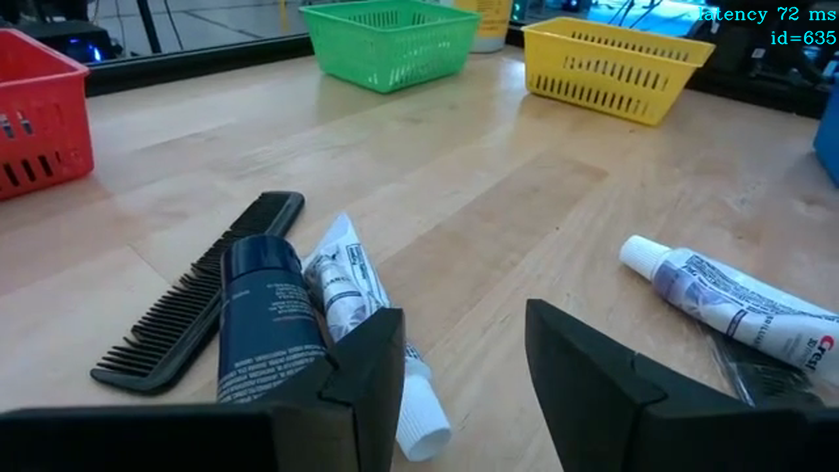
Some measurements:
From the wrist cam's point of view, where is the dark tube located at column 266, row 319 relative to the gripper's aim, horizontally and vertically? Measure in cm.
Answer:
6.0 cm left, 1.4 cm down
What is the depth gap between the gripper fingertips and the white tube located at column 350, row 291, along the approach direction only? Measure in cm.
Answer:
3.7 cm
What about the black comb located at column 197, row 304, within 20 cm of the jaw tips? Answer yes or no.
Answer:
Yes
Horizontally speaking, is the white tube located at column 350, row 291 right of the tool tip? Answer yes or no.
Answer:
No
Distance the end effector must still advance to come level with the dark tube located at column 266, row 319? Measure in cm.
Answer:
2.1 cm
